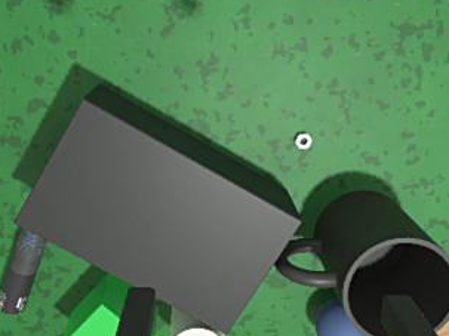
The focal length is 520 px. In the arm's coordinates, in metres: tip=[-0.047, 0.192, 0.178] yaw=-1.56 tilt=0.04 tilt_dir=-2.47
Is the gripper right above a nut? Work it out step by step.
Nut: at (306, 144)
Where the gripper would land: (220, 111)
Error right in the image ≈ 0.062 m
Error up in the image ≈ -0.023 m
Image right, in the arm's axes = (cos(yaw), sin(yaw)) = (cos(-1.56), sin(-1.56)) = (0.011, -1.000)
Image up, in the arm's axes = (-sin(yaw), cos(yaw)) = (1.000, 0.011)
Move = error right × image right + error up × image up = 0.062 × (0.011, -1.000) + (-0.023) × (1.000, 0.011) = (-0.022, -0.062) m
Goal = tip + move = (-0.047, 0.192) + (-0.022, -0.062) = (-0.069, 0.130) m
Length of the move = √((-0.022)² + (-0.062)²) = 0.066 m
Lined up (within 0.02 m)? 0.066 ≥ 0.02, so no
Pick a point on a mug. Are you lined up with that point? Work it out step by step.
Mug: at (384, 270)
Where the gripper would land: (220, 111)
Error right in the image ≈ 0.127 m
Error up in the image ≈ -0.119 m
Image right, in the arm's axes = (cos(yaw), sin(yaw)) = (cos(-1.56), sin(-1.56)) = (0.011, -1.000)
Image up, in the arm's axes = (-sin(yaw), cos(yaw)) = (1.000, 0.011)
Move = error right × image right + error up × image up = 0.127 × (0.011, -1.000) + (-0.119) × (1.000, 0.011) = (-0.118, -0.128) m
Goal = tip + move = (-0.047, 0.192) + (-0.118, -0.128) = (-0.165, 0.064) m
Length of the move = √((-0.118)² + (-0.128)²) = 0.174 m
Lined up (within 0.02 m)? 0.174 ≥ 0.02, so no
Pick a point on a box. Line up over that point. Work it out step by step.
Box: at (160, 209)
Where the gripper would land: (220, 111)
Error right in the image ≈ -0.039 m
Error up in the image ≈ -0.052 m
Image right, in the arm's axes = (cos(yaw), sin(yaw)) = (cos(-1.56), sin(-1.56)) = (0.011, -1.000)
Image up, in the arm's axes = (-sin(yaw), cos(yaw)) = (1.000, 0.011)
Move = error right × image right + error up × image up = -0.039 × (0.011, -1.000) + (-0.052) × (1.000, 0.011) = (-0.052, 0.038) m
Goal = tip + move = (-0.047, 0.192) + (-0.052, 0.038) = (-0.099, 0.230) m
Length of the move = √((-0.052)² + 0.038²) = 0.064 m
Lined up already (within 0.02 m)? 0.064 ≥ 0.02, so no
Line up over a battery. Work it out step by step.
Battery: at (21, 273)
Where the gripper would land: (220, 111)
Error right in the image ≈ -0.139 m
Error up in the image ≈ -0.118 m
Image right, in the arm's axes = (cos(yaw), sin(yaw)) = (cos(-1.56), sin(-1.56)) = (0.011, -1.000)
Image up, in the arm's axes = (-sin(yaw), cos(yaw)) = (1.000, 0.011)
Move = error right × image right + error up × image up = -0.139 × (0.011, -1.000) + (-0.118) × (1.000, 0.011) = (-0.120, 0.138) m
Goal = tip + move = (-0.047, 0.192) + (-0.120, 0.138) = (-0.167, 0.330) m
Length of the move = √((-0.120)² + 0.138²) = 0.183 m
Lined up already (within 0.02 m)? 0.183 ≥ 0.02, so no
